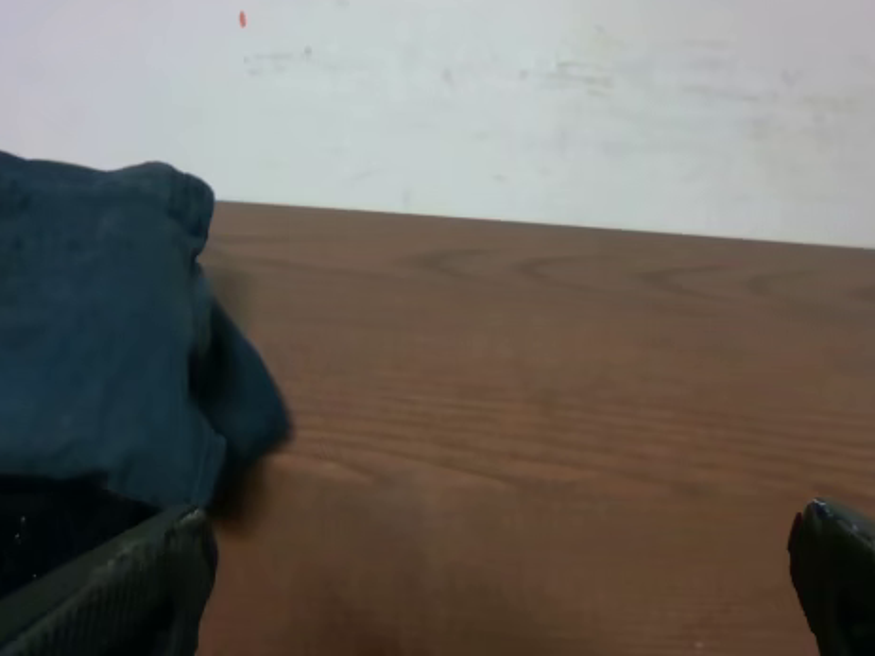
1. Is the navy fabric at [82, 373] on the left or right of the gripper as seen in the photo?
For alignment with the navy fabric at [82, 373], the direction of travel is left.
2. How far should I advance the hand so its fingertips are level with the navy fabric at [82, 373] (cm)?
The gripper's remaining advance to be level with the navy fabric at [82, 373] is 11.8 cm.
